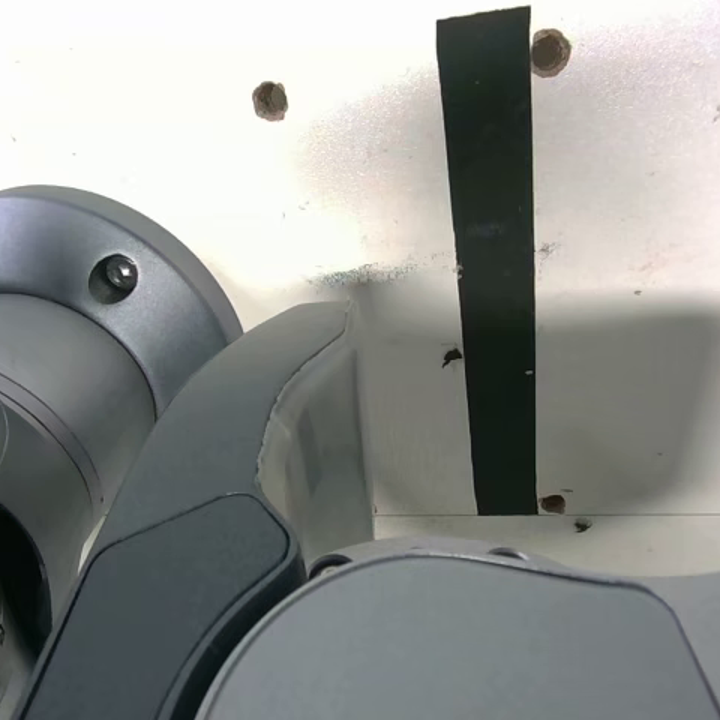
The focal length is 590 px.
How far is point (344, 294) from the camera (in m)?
0.165
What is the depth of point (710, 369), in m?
0.161
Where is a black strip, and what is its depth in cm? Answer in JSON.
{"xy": [482, 48], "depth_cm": 12.9}
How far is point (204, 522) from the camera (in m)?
0.072
